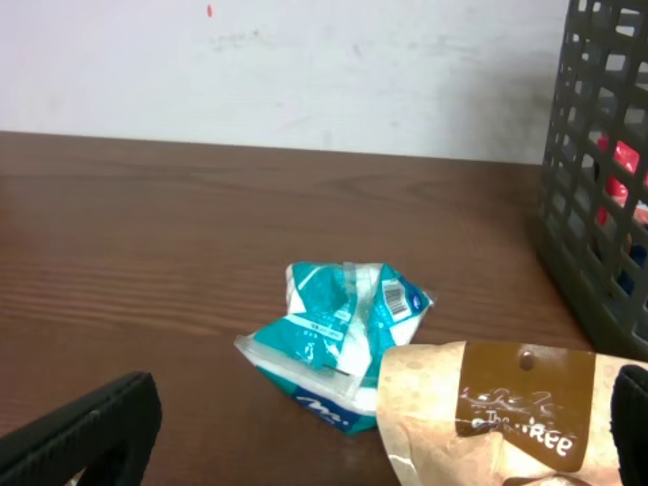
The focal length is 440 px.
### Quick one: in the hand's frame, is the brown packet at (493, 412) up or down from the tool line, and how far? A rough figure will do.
down: 0.11 m

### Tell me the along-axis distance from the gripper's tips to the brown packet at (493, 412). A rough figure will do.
approx. 0.09 m

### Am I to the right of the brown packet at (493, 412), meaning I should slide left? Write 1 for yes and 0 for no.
0

